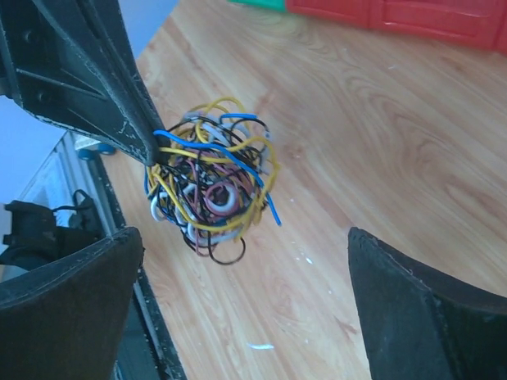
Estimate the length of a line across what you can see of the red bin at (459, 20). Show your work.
Actual size ~ 11.8 cm
Opposite edges: (370, 24), (502, 24)
Apparent size = 502 - 370 = 132 px
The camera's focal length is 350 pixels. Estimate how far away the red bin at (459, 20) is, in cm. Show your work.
Depth = focal length * actual size / apparent size = 350 * 11.8 / 132 = 31.3 cm
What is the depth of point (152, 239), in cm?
51.5
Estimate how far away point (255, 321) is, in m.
0.386
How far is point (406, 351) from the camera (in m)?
0.088
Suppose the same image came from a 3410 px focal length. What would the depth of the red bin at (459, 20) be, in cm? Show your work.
Depth = focal length * actual size / apparent size = 3410 * 11.8 / 132 = 304.8 cm
